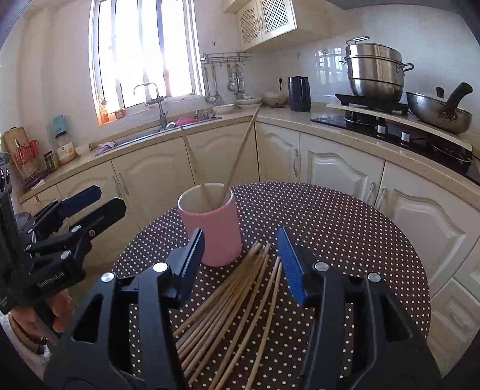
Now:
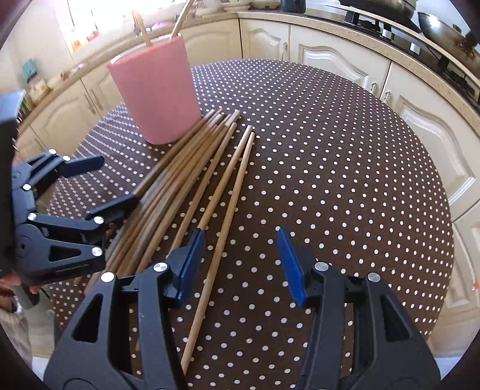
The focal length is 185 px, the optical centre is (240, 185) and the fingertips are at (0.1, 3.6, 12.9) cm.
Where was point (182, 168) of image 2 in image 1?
[235, 287]
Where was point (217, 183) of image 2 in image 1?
[261, 298]
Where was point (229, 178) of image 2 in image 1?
[268, 294]
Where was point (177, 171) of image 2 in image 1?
[232, 289]
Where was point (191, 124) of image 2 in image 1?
[236, 251]
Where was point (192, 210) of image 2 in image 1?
[246, 315]
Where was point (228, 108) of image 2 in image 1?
[261, 239]
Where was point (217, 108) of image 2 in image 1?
[253, 239]
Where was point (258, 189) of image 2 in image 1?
[286, 301]
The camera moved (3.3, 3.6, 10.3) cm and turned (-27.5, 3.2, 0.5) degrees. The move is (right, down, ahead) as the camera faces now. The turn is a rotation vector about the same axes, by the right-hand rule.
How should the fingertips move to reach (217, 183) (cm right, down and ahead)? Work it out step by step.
Same point in image 1: (261, 298)
Lens distortion: large, but it mostly cancels out here
Without the rotation = (261, 298) rotated by (27.5, -3.2, -0.5) degrees = (249, 197)
Shift in x = 249 - 217 = 32 px
Pixels from centre = 249 - 240 = 9 px
Depth = (focal length · move right - pixels from centre · move ahead) / shift = (185 · 3.3 - 9 · 10.3) / 32 = (610.5 - 92.7) / 32 = 517.8 / 32 = 16.2 cm
Right of the camera = (x - centre x) · depth / focal length = (217 - 240) · 16.2 / 185 = -2.0 cm
Down from the camera = (y - centre y) · depth / focal length = (183 - 185) · 16.2 / 185 = -0.2 cm
Offset = (right, down, depth) - fingertips = (-2.0, -0.2, 16.2) - (0.1, 3.6, 12.9) = (-2.1, -3.8, 3.3) cm
Would closing now pinch that exact spot? no
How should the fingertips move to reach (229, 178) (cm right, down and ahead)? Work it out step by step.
Same point in image 1: (268, 294)
Lens distortion: too large to triangulate
Estimated depth ≈ 15.2 cm
Right of the camera = (x - centre x) · depth / focal length = (229 - 240) · 15.2 / 185 = -0.9 cm
Down from the camera = (y - centre y) · depth / focal length = (178 - 185) · 15.2 / 185 = -0.6 cm
Offset = (right, down, depth) - fingertips = (-0.9, -0.6, 15.2) - (0.1, 3.6, 12.9) = (-1.0, -4.2, 2.3) cm
Would closing now pinch that exact spot? no
